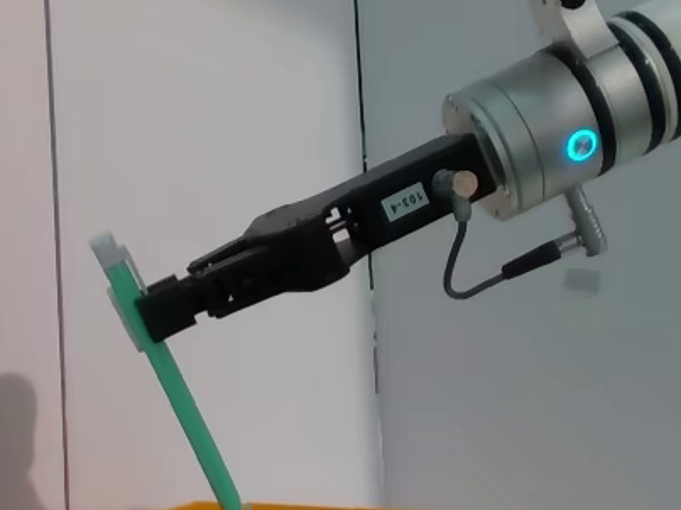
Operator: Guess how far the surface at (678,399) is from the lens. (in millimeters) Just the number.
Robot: 839
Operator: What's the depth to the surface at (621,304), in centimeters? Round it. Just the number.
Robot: 86
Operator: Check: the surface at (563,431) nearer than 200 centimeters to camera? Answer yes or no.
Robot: Yes
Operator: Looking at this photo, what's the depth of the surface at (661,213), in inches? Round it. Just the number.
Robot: 34
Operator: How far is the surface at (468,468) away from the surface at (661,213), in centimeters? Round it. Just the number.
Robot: 28
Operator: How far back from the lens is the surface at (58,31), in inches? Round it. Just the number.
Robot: 25
